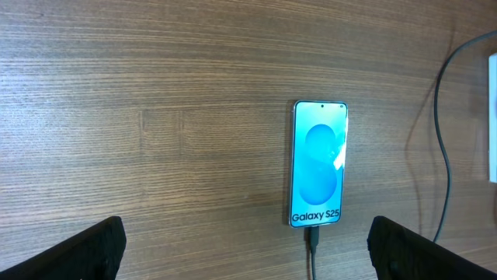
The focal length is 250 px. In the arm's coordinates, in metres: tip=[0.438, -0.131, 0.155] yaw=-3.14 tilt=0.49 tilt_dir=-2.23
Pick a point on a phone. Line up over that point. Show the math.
Phone: at (320, 116)
Spot straight below the gripper: (195, 161)
Gap right in the picture: about 0.139 m
Gap up in the picture: about 0.048 m
Picture right, in the arm's axes = (cos(yaw), sin(yaw)) = (cos(-3.14), sin(-3.14)) = (-1.000, -0.002)
Picture up, in the arm's axes = (-sin(yaw), cos(yaw)) = (0.002, -1.000)
Move = gap right * picture right + gap up * picture up = 0.139 * (-1.000, -0.002) + 0.048 * (0.002, -1.000) = (-0.139, -0.048) m
New position = tip + move = (0.438, -0.131) + (-0.139, -0.048) = (0.299, -0.179) m
Distance to move = sqrt((-0.139)^2 + (-0.048)^2) = 0.147 m
Lined up before moving (within 0.02 m)? 0.147 >= 0.02, so no
